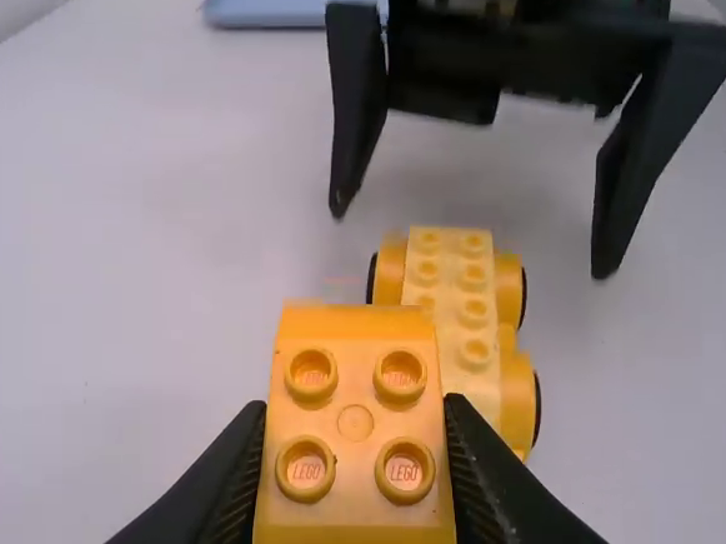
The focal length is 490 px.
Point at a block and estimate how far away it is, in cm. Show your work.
Pixel: (355, 457)
Opposite edges: (266, 423), (444, 423)
Size in pixels = 444 - 266 = 178 px
Actual size ≈ 3.0 cm
Distance from the camera = focal length × actual size / size in pixels = 490 × 3.0 / 178 = 8.3 cm
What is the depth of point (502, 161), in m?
0.290
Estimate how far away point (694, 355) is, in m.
0.192
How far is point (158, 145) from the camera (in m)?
0.315
